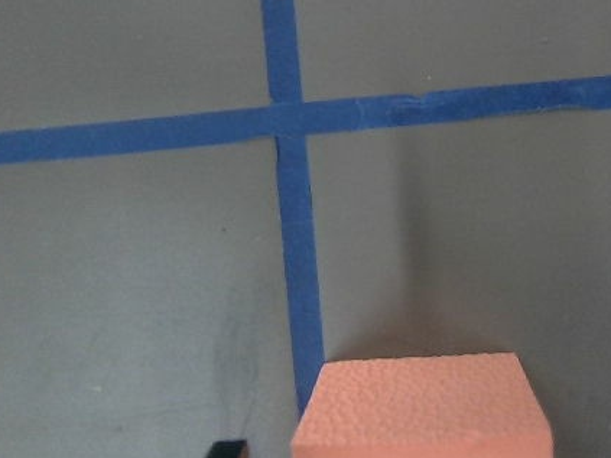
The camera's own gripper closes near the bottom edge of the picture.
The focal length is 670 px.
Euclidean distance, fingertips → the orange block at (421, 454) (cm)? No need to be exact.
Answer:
approximately 1 centimetre
